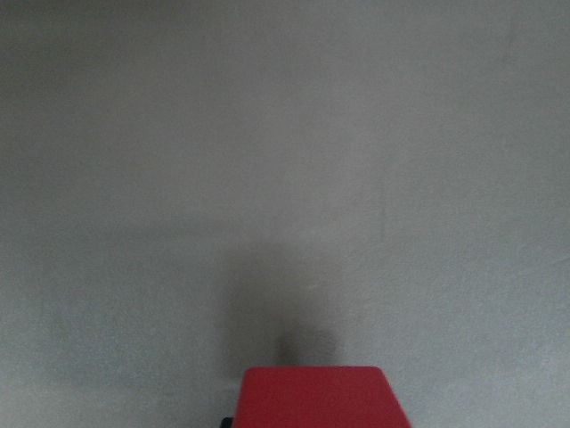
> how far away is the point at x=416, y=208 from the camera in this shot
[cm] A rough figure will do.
17
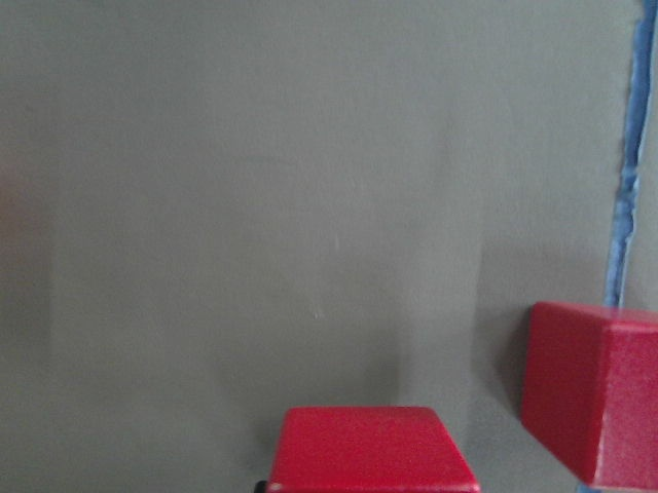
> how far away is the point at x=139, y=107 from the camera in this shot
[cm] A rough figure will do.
18
